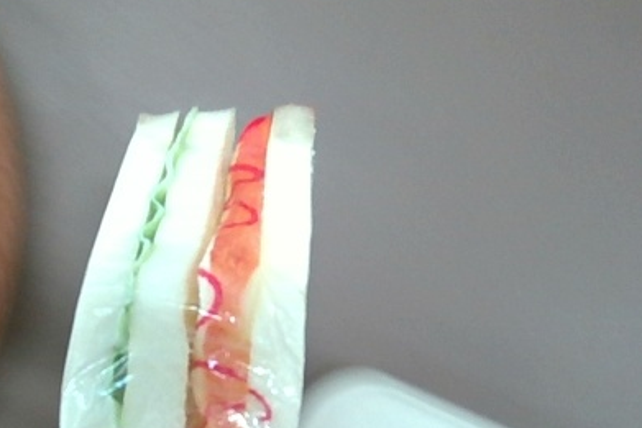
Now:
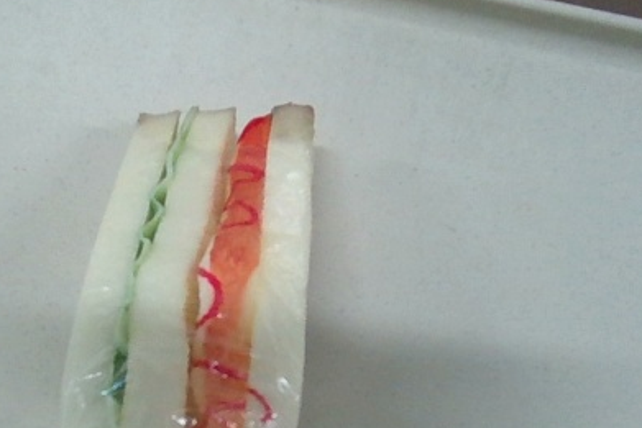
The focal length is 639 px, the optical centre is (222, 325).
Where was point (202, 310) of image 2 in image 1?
moved
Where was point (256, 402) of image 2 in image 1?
moved
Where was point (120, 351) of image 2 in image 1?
moved
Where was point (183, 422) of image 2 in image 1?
moved
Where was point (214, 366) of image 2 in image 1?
moved
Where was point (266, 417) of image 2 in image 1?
moved
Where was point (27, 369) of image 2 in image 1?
out of view
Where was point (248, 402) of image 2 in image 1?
moved
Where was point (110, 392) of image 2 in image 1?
moved
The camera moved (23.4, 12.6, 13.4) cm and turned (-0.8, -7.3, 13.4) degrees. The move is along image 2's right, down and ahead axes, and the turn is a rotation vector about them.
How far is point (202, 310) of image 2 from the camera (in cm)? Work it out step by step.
In image 1: it moved, so can't triangulate
Estimated depth ≈ 12.1 cm
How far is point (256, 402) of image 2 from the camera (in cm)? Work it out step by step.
In image 1: it moved, so can't triangulate
Estimated depth ≈ 11.7 cm
